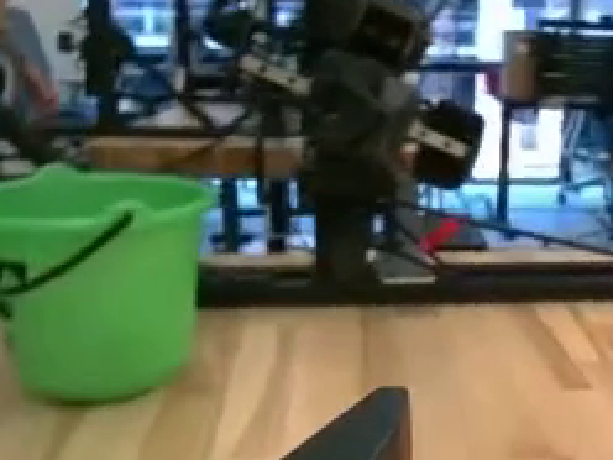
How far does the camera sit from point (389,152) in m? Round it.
0.56 metres
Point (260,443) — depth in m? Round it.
0.51 metres
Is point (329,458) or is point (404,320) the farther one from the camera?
point (404,320)
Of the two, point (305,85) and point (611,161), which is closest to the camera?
point (305,85)
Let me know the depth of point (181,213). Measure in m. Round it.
0.54 metres
